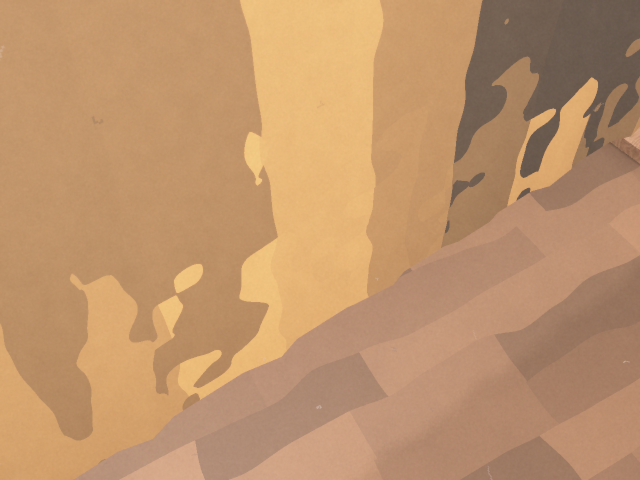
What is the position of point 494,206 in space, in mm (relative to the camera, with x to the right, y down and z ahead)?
(72, -14, 296)

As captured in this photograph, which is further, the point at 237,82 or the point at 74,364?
the point at 74,364

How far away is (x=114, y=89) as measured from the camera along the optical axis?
0.493ft

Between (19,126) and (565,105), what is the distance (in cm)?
20.8

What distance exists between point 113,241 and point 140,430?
0.288 feet

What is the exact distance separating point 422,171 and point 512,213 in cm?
15.4

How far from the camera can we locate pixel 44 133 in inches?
5.74

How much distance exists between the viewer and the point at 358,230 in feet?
0.80

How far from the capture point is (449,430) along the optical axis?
0.31 meters

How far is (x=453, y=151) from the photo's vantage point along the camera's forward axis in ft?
0.82

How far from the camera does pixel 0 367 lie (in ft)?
0.60

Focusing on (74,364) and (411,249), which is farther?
(411,249)

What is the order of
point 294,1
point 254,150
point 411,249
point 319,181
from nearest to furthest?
point 294,1 → point 254,150 → point 319,181 → point 411,249

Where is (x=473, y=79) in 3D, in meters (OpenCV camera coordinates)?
(0.049, -0.051, 0.230)

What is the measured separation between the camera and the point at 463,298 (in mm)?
353

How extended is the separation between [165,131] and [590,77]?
0.18 m

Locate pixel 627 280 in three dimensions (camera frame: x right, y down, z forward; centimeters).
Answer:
(15.3, 2.0, 35.9)

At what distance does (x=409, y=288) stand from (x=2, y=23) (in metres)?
0.26

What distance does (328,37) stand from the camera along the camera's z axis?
0.585 feet

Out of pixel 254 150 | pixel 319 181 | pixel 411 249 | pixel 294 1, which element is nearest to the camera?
pixel 294 1

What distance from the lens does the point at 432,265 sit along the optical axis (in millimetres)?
365

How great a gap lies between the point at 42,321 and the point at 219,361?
76 mm
